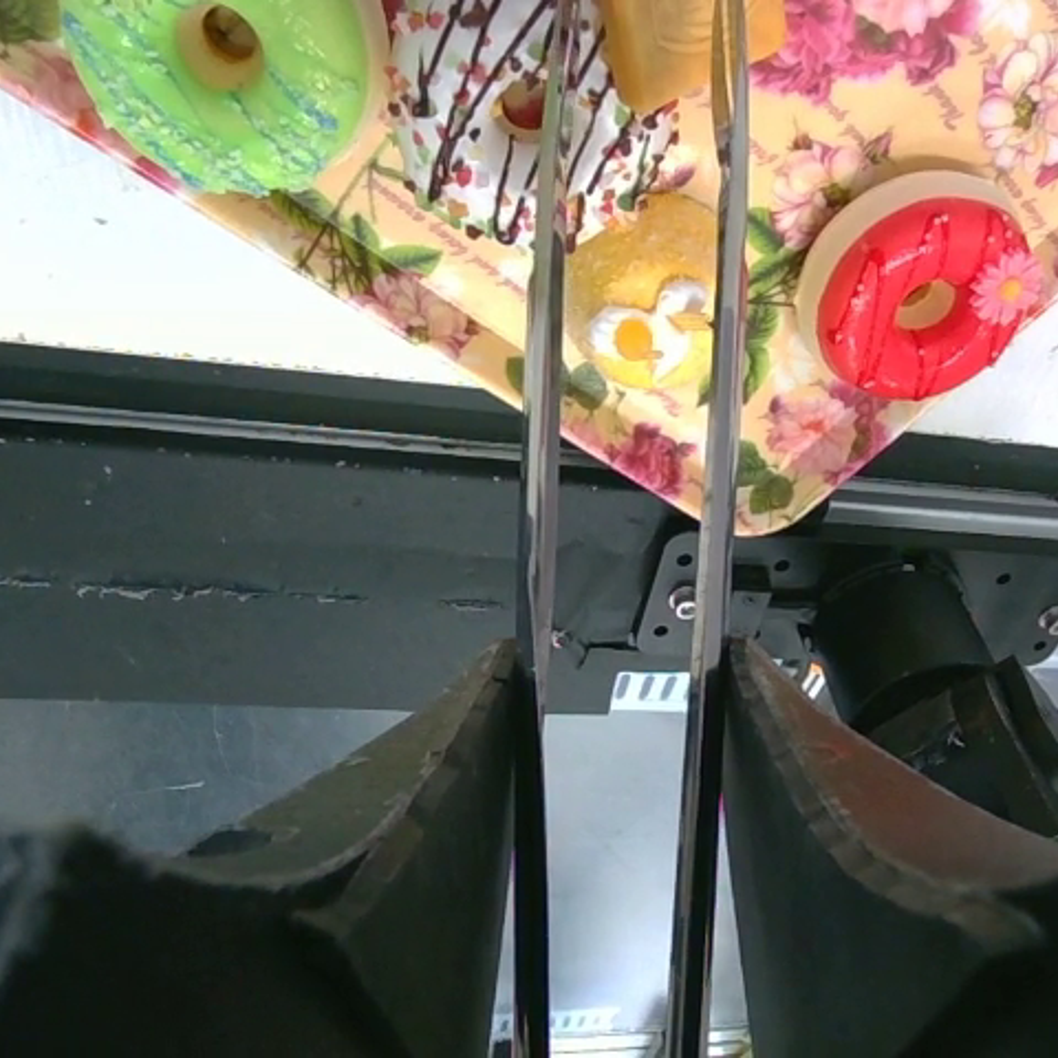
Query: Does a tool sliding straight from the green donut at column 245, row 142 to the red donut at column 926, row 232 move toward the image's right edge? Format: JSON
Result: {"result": "yes"}
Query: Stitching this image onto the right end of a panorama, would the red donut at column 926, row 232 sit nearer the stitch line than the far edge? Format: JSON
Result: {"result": "no"}
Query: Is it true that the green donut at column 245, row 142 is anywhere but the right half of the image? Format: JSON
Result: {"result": "yes"}
